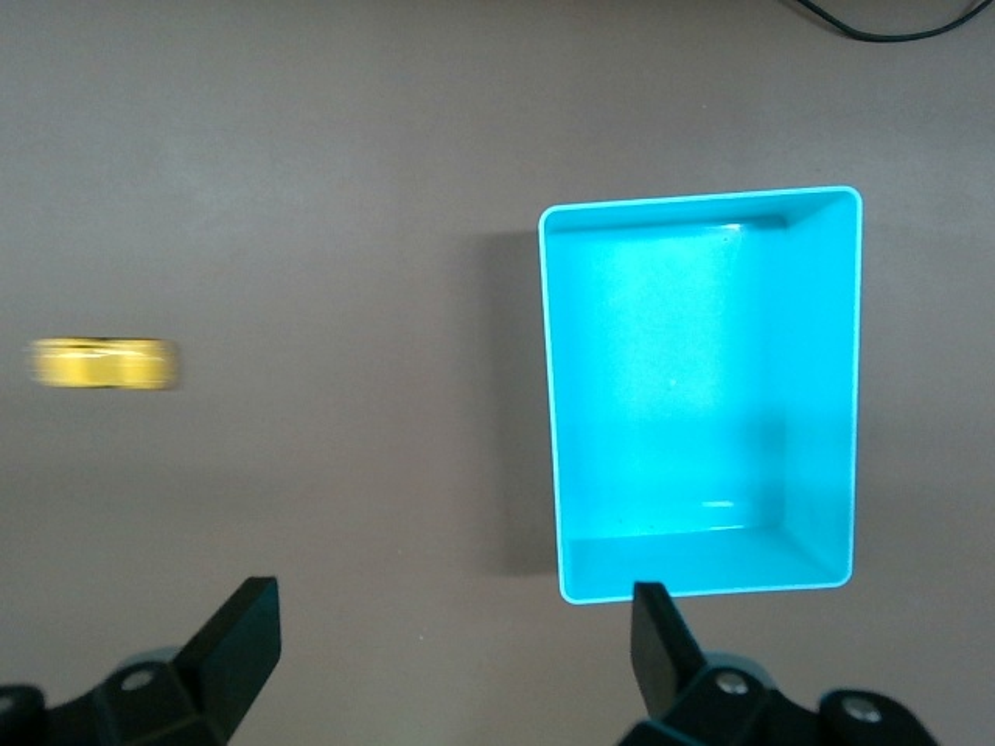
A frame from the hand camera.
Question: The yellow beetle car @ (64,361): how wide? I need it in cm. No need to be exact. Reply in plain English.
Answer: A grasp on the yellow beetle car @ (64,361) requires a jaw opening of about 5 centimetres.

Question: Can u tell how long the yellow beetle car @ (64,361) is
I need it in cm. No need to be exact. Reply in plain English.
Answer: Measured end to end, the yellow beetle car @ (64,361) is approximately 14 centimetres.

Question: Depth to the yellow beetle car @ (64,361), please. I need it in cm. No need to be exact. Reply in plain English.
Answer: From the lens, the yellow beetle car @ (64,361) is about 57 centimetres away.

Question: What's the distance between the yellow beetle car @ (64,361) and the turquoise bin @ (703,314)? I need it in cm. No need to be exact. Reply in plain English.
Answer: The yellow beetle car @ (64,361) and the turquoise bin @ (703,314) sit about 61 centimetres from each other.

